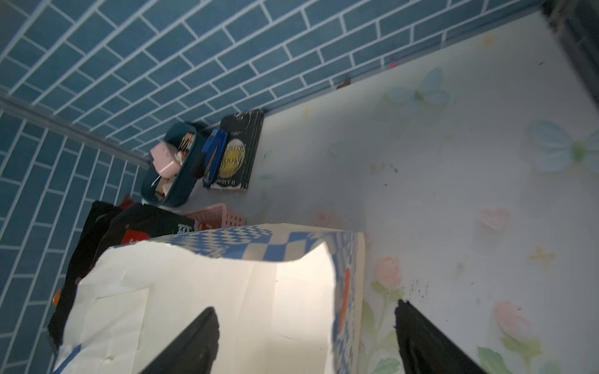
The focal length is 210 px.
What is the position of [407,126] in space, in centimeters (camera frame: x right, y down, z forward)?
(21.2, -12.5, 42.1)

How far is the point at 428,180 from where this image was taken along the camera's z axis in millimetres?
377

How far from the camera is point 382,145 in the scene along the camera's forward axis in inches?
17.04

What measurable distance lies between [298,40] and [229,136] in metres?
0.305

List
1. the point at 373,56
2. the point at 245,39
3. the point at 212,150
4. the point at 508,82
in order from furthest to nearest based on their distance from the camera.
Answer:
the point at 212,150, the point at 373,56, the point at 245,39, the point at 508,82

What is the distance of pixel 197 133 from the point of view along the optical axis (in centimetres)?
62.0

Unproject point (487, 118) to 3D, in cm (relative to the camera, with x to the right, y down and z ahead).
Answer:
(32.3, -12.2, 36.7)

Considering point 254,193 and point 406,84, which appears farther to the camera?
point 254,193

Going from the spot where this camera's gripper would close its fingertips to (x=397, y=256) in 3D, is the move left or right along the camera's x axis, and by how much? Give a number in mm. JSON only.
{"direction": "right", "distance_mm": 164}

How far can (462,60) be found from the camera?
1.359 feet

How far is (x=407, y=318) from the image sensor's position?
0.277 ft

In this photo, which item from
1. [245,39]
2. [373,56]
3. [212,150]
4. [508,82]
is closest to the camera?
[508,82]

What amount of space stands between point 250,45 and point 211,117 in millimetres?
270

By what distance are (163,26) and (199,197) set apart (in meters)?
0.388

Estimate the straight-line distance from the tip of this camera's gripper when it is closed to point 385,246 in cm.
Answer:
32.0

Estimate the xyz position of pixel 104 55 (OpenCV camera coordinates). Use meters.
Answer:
(-0.443, -0.289, 0.471)

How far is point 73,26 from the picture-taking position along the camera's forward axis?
416mm

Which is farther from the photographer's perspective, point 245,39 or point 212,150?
point 212,150

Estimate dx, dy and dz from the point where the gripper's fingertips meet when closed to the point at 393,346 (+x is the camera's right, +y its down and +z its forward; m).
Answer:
(0.142, 0.174, 0.235)

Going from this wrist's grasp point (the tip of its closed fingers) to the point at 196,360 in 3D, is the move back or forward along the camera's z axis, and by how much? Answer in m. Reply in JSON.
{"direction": "back", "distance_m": 0.018}

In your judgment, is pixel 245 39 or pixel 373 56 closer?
pixel 245 39

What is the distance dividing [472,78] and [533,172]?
192 mm

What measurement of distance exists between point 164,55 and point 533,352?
0.806m

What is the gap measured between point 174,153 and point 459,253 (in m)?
0.729

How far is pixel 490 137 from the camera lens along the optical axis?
1.167 ft

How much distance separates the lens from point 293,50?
0.470m

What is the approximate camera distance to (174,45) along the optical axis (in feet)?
1.502
